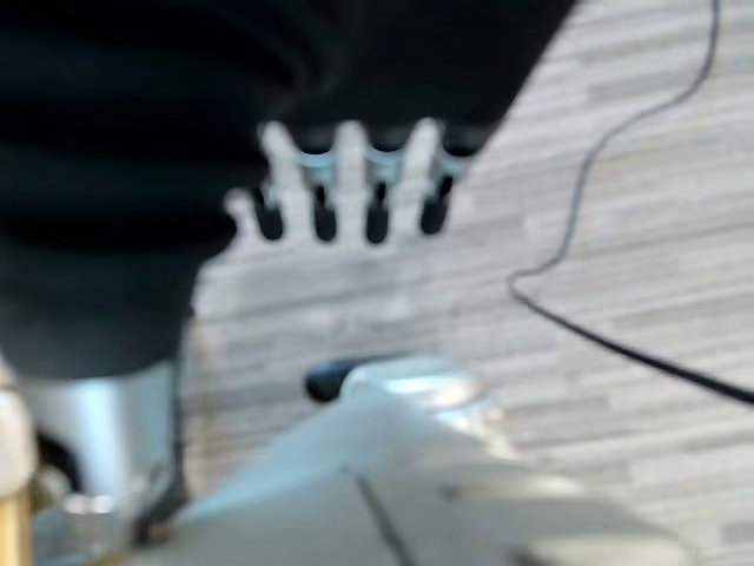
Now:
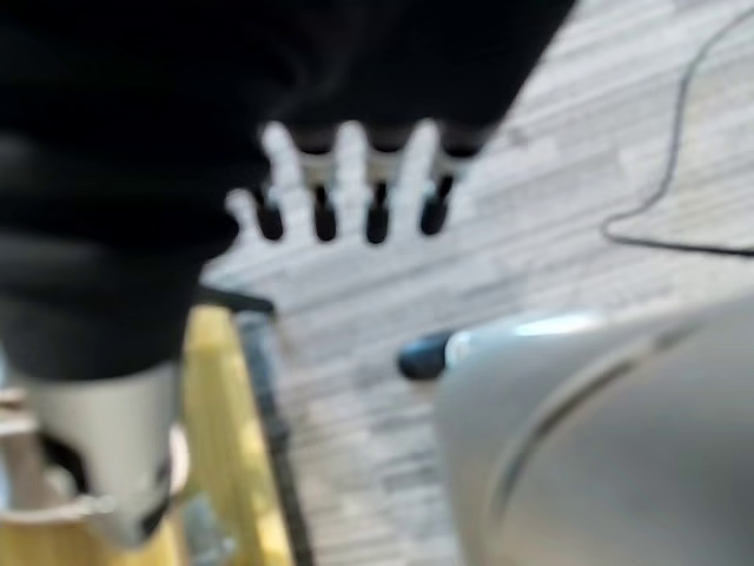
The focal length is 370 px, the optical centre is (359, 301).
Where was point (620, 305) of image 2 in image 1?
[510, 353]
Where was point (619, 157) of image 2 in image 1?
[524, 221]
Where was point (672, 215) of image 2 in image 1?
[562, 278]
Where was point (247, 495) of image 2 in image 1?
hidden
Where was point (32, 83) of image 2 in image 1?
on the gripper
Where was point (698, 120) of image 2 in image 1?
[594, 200]
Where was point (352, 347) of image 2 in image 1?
[266, 362]
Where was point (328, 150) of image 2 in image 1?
on the gripper
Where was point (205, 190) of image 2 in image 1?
on the gripper
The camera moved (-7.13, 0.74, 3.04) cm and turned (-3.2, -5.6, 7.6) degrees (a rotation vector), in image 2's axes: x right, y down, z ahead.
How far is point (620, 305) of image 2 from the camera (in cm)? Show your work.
Match in image 1: (510, 353)
Lens distortion: small
Corrected for the turn = (510, 353) rotated by (3.2, 5.6, -7.6) degrees = (558, 310)
Parallax in x = 558 - 620 = -62 px
Pixels from centre = 558 - 359 = 199 px
Depth = (focal length · move right - pixels from centre · move ahead) / parallax = (370 · (-7.13) - 199 · 3.04) / (-62) = (-2638.1 - 604.96) / (-62) = -3243.06 / (-62) = 52.3 cm
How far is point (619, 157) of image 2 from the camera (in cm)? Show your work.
Match in image 1: (524, 221)
Lens distortion: small
Corrected for the turn = (524, 221) rotated by (3.2, 5.6, -7.6) degrees = (558, 169)
Parallax in x = 558 - 619 = -61 px
Pixels from centre = 558 - 359 = 199 px
Depth = (focal length · move right - pixels from centre · move ahead) / parallax = (370 · (-7.13) - 199 · 3.04) / (-61) = (-2638.1 - 604.96) / (-61) = -3243.06 / (-61) = 53.2 cm
